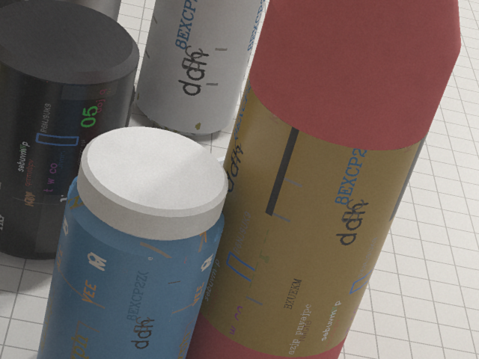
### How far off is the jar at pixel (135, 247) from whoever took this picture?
0.426 metres.

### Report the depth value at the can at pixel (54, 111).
0.505 metres.

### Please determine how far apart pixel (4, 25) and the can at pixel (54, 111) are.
0.049 metres.

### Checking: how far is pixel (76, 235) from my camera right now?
0.436 metres.

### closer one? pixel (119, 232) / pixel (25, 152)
Pixel (119, 232).

